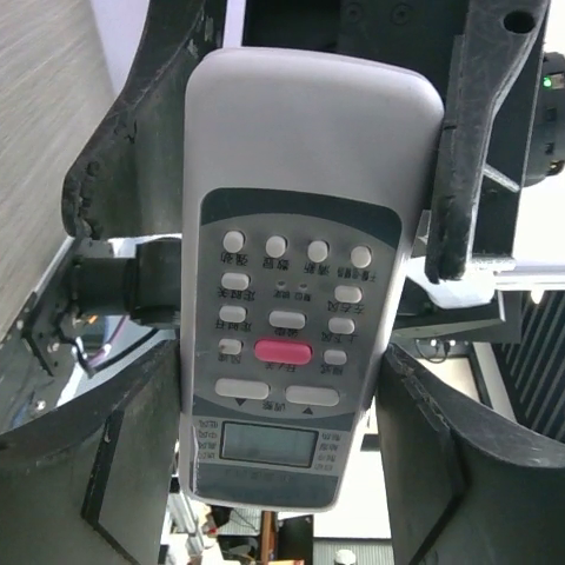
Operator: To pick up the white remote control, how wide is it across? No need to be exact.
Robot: Around 51 millimeters
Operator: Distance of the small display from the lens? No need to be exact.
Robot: Around 136 millimeters
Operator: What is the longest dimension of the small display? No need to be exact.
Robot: Around 24 millimeters
